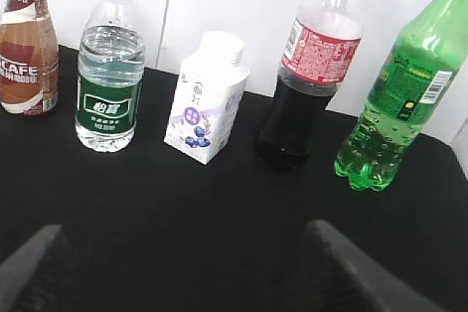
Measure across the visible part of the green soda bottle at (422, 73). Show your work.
Real span ≈ 5.7 cm
Opposite edges: (390, 54), (447, 88)
Span in the image = √((447 − 390)² + (88 − 54)²) = 66 px
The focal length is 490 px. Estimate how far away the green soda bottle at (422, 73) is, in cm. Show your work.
Distance from the camera = focal length × real span ÷ span in the image = 490 × 5.7 ÷ 66 = 42.3 cm
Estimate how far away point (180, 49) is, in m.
0.62
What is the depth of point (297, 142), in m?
0.49
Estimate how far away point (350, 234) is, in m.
0.46
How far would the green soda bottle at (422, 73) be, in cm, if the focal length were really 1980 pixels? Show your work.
Distance from the camera = focal length × real span ÷ span in the image = 1980 × 5.7 ÷ 66 = 171.0 cm
